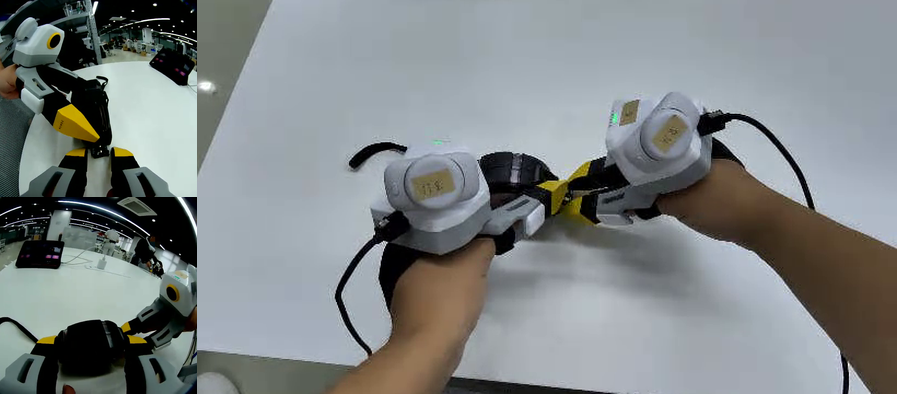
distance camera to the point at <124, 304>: 11.0 inches
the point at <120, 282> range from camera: 16.7 inches
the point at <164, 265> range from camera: 166.5 inches
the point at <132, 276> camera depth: 24.1 inches
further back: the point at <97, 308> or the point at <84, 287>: the point at <84, 287>
